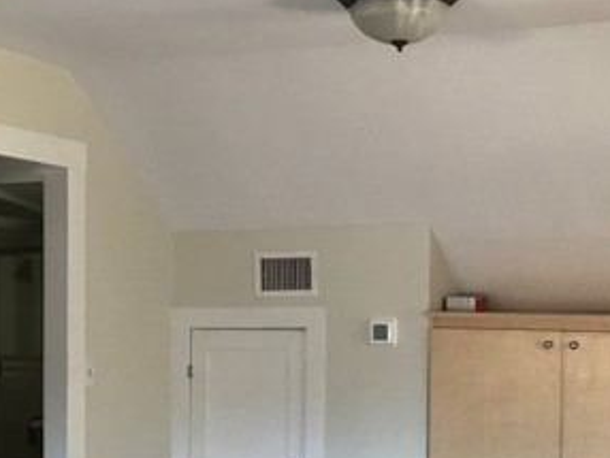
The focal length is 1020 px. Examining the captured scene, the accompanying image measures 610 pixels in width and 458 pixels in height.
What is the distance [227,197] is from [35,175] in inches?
34.9

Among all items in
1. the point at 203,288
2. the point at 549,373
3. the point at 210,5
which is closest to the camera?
the point at 210,5

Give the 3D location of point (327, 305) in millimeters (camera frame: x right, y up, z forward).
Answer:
(111, -373, 4937)

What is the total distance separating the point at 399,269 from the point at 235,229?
902mm

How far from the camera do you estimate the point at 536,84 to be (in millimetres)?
3920

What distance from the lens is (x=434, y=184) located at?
4537mm

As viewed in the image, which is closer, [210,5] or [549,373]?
[210,5]

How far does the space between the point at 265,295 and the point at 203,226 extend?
0.48 metres

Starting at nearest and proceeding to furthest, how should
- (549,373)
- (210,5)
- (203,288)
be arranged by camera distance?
(210,5) < (549,373) < (203,288)

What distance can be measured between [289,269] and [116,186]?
35.2 inches

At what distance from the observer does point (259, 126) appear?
4593 millimetres

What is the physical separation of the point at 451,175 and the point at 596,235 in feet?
2.30

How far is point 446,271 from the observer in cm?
491

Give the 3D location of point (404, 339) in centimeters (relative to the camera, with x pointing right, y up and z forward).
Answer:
(46, -52, 472)

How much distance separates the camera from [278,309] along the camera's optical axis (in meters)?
5.06

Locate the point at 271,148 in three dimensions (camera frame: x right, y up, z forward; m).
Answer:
(-0.14, 0.36, 4.67)

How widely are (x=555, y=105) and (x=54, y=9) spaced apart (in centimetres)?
187

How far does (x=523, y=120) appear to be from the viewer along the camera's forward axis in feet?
13.4

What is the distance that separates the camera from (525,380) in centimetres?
441

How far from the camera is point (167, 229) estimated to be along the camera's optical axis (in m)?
5.30

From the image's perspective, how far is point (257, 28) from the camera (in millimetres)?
3876

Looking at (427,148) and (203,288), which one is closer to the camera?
(427,148)

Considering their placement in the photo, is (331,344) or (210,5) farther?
(331,344)
